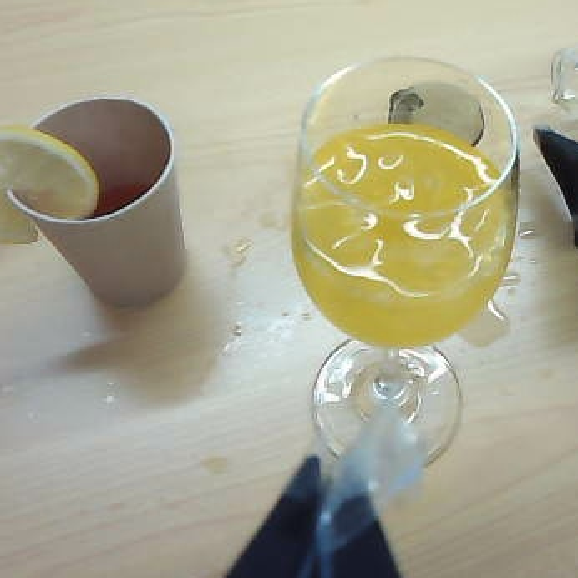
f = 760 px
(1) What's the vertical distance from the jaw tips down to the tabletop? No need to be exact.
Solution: ~27 cm.
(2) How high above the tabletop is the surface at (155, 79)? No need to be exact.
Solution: ~0 cm.
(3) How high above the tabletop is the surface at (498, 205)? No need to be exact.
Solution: ~17 cm.
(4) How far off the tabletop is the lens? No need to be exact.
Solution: ~36 cm.
